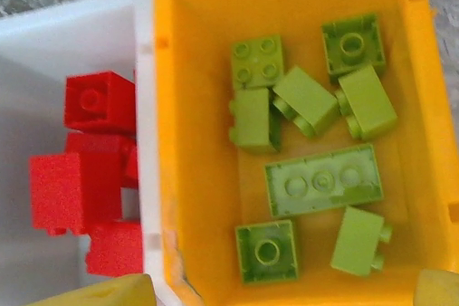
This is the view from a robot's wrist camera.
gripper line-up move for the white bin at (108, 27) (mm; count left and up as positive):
(92, 54)
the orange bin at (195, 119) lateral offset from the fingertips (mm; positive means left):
42
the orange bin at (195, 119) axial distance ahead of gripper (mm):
94
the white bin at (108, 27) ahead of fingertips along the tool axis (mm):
129
